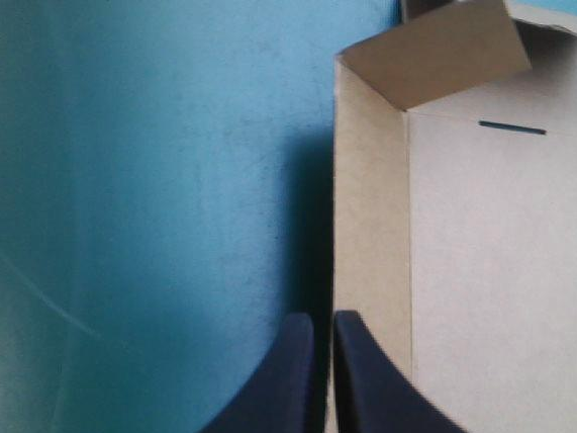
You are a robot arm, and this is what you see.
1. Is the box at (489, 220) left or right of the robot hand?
My answer: right.
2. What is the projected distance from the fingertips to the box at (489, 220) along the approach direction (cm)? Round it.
Approximately 24 cm.
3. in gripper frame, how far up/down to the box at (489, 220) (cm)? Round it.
Go 6 cm down.
